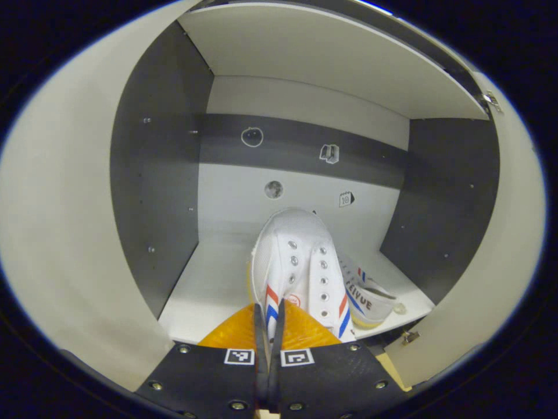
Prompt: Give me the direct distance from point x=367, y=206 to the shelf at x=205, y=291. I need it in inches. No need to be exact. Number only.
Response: 18

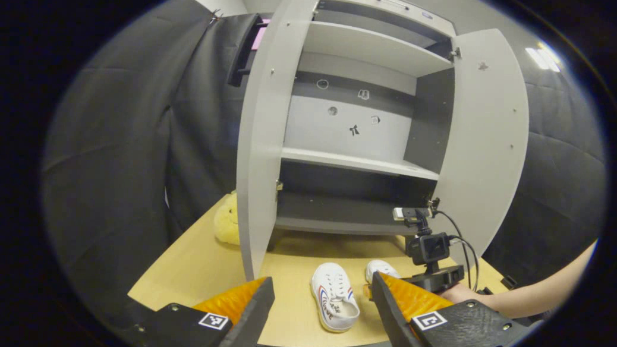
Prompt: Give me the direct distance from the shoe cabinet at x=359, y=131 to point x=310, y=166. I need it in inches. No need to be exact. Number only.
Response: 9

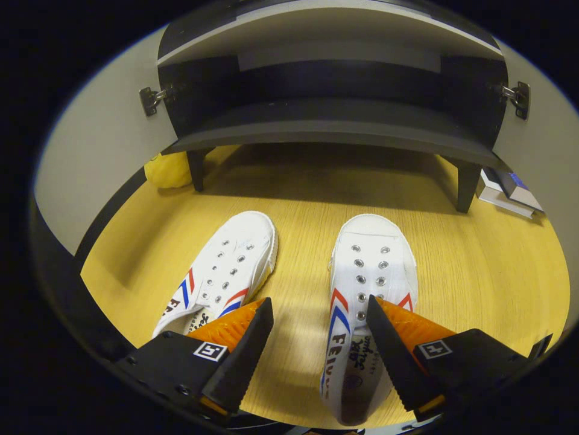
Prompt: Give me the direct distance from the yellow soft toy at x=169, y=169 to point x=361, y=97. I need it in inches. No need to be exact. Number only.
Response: 17

